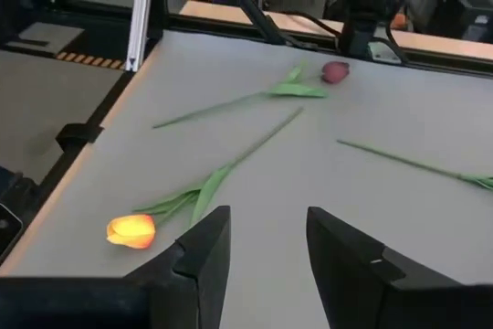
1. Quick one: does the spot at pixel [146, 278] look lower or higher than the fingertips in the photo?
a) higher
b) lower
b)
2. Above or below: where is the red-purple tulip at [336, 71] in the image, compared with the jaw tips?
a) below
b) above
b)
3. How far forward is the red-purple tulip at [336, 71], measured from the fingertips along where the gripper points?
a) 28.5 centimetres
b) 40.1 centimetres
b)
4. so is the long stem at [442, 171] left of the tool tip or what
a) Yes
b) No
b)
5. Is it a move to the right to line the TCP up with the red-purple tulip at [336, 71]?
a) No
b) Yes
b)
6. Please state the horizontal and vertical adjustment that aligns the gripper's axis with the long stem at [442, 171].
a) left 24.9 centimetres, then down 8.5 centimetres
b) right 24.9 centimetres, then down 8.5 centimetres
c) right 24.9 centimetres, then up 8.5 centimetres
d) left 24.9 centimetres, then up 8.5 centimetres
b)
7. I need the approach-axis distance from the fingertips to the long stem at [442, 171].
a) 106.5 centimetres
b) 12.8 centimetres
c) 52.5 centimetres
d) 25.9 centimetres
d)
